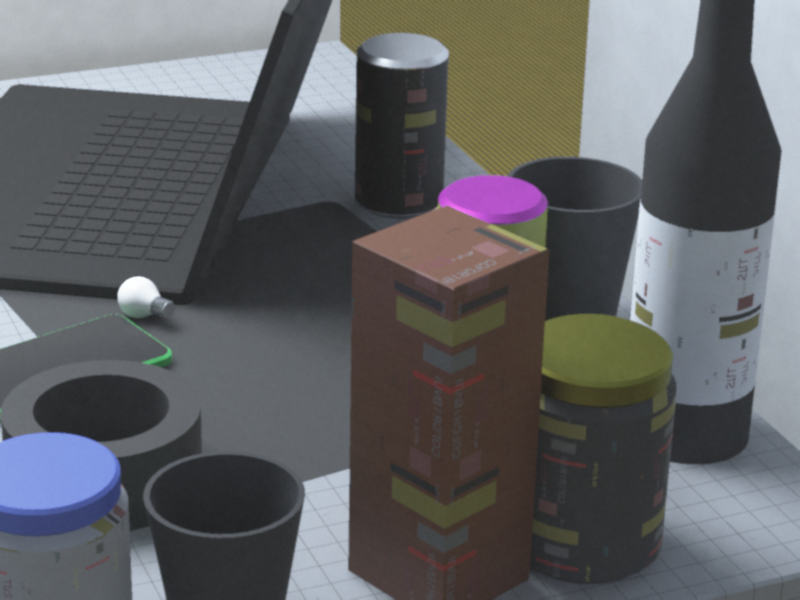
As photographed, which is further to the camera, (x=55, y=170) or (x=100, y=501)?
(x=55, y=170)

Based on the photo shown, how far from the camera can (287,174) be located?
1.578 m

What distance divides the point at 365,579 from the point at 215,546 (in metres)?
0.126

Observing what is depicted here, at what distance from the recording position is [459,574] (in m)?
1.055

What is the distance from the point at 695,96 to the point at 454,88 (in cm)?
308.5

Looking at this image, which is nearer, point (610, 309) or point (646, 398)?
point (646, 398)

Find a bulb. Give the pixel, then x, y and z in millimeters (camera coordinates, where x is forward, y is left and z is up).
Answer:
(143, 299), at (1344, 166, 0)

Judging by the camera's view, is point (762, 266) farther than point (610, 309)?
No

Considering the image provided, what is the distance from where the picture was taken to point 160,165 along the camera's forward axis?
1.554 metres

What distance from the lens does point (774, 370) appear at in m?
1.741

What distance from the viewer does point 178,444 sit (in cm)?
113.4

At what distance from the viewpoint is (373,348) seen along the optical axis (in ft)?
3.383

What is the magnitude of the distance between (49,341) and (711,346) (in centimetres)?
42.1

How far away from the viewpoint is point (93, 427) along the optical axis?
120.7 cm

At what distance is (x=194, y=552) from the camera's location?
1000mm

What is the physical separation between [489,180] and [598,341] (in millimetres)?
215

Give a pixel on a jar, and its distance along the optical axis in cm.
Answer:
(602, 448), 105.5 cm

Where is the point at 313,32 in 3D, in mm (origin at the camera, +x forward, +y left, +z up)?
(1545, 65, 200)

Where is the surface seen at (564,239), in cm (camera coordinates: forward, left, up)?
(128.9, -10.2, 3.8)
